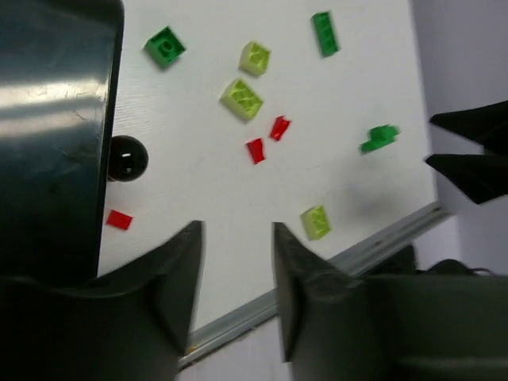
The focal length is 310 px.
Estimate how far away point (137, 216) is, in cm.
35.7
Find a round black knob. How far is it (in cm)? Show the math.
Pixel: (127, 157)
Opposite edges: (126, 181), (130, 136)
Apparent size = sqrt((130 - 126)**2 + (181 - 136)**2) = 45 px
Actual size ~ 2.9 cm
Depth = focal length * actual size / apparent size = 310 * 2.9 / 45 = 20.0 cm
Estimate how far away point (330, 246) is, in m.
0.53
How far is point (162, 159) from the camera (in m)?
0.37
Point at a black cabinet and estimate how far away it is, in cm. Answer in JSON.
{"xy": [48, 119], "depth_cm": 15.3}
